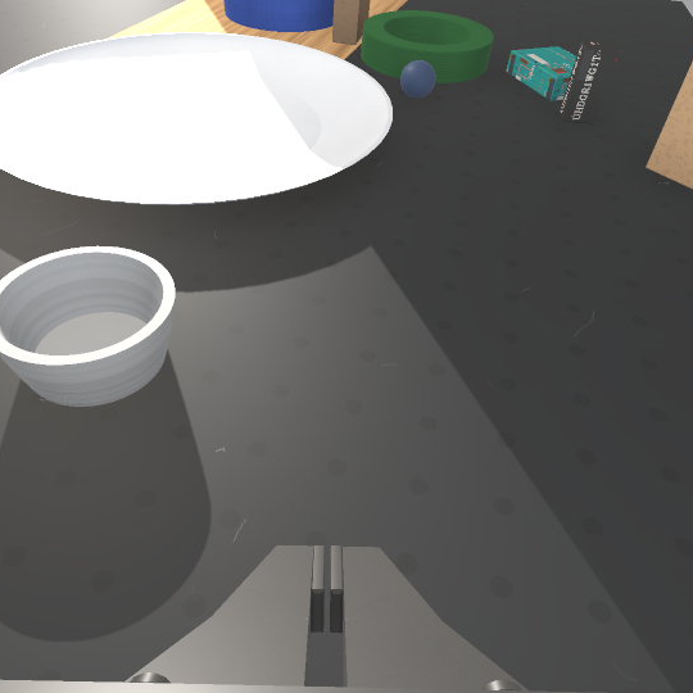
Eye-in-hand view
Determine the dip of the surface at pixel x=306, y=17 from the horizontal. 87 degrees
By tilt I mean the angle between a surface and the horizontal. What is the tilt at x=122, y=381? 75 degrees
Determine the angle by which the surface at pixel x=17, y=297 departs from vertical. 11 degrees
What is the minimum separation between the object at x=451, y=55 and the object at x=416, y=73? 1.9 cm
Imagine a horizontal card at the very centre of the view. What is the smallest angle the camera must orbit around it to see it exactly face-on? 47 degrees
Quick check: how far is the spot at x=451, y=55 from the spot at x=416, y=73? 5.2 cm
